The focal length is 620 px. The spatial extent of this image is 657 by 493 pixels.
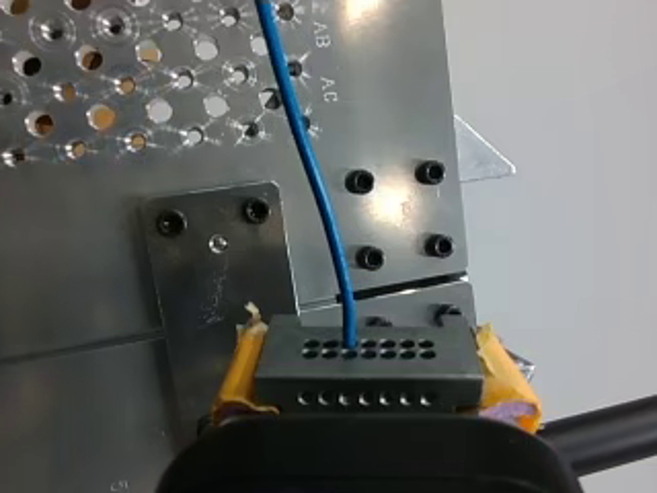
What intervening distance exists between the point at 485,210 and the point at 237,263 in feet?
0.413

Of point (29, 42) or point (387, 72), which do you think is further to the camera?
point (387, 72)

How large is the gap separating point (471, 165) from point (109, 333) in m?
0.161

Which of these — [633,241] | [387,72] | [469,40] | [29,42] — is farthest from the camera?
[633,241]

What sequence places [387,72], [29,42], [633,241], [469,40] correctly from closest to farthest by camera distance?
1. [29,42]
2. [387,72]
3. [469,40]
4. [633,241]

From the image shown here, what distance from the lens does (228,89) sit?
23.0 cm

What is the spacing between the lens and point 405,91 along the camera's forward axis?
24.3 cm

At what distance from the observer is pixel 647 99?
30.4 centimetres

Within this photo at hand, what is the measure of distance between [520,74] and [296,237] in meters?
0.136

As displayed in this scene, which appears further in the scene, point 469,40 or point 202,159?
point 469,40

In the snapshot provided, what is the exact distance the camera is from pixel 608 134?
11.85 inches

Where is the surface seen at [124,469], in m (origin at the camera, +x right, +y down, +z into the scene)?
(-0.077, 0.084, 0.235)

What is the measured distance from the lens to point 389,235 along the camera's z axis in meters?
0.247

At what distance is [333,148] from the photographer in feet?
0.787

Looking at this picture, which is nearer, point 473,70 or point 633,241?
point 473,70

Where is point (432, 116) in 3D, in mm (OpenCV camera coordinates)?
(41, -52, 246)

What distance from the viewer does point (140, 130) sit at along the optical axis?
225mm

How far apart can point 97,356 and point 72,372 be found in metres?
0.010

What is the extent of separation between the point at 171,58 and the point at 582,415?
26.2cm

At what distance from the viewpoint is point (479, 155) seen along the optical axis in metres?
0.268

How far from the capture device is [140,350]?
232mm

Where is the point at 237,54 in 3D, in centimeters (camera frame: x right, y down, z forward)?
(-3.3, -7.0, 22.9)

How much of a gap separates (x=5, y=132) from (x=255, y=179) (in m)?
0.085
